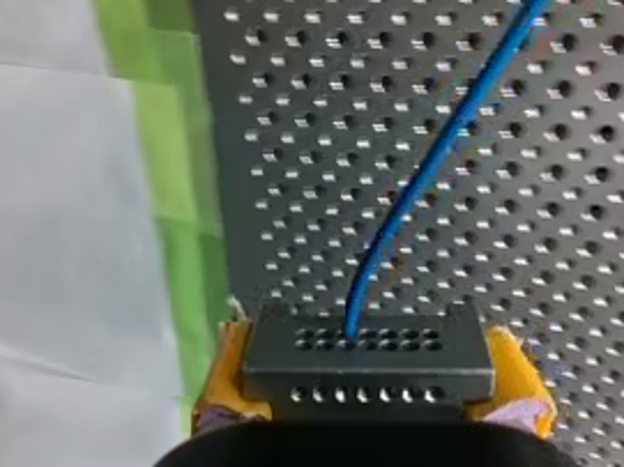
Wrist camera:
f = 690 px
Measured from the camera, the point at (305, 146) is 355 millimetres away.
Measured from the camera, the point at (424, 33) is 311 millimetres away.
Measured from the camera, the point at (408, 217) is 360 millimetres away.
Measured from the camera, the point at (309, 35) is 324 millimetres away.
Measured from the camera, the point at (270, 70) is 339 millimetres away.
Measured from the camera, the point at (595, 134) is 308 millimetres away.
